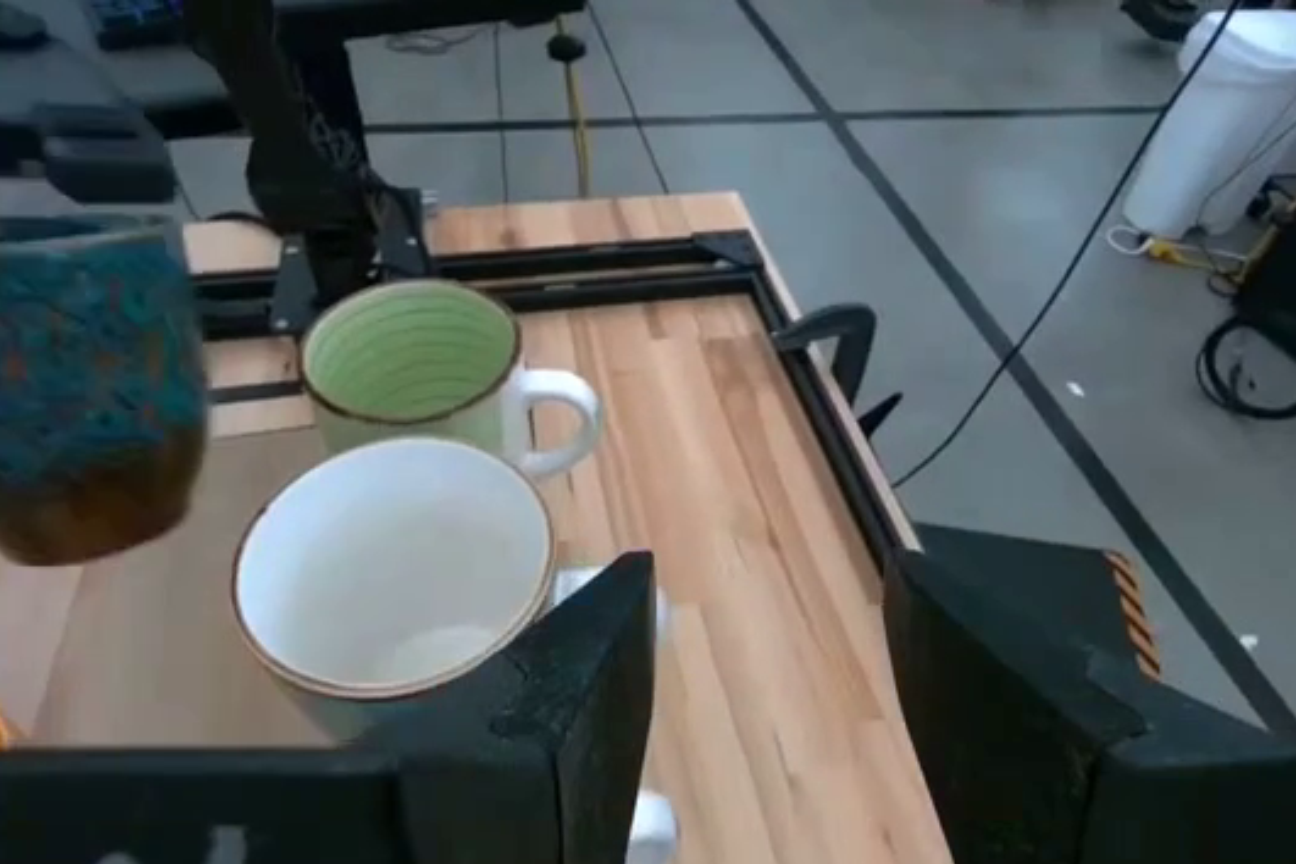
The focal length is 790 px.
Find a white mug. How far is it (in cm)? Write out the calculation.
Location: (394, 565)
Edge pixels: (257, 658), (525, 479)
Size in pixels = √((525 − 257)² + (658 − 479)²) = 322 px
True size ≈ 9.2 cm
Depth = focal length × true size ÷ size in pixels = 790 × 9.2 ÷ 322 = 22.6 cm
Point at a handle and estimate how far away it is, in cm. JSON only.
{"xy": [550, 386], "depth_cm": 33.3}
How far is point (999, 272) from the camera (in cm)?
253.8
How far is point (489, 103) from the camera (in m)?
2.906
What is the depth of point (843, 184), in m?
2.838
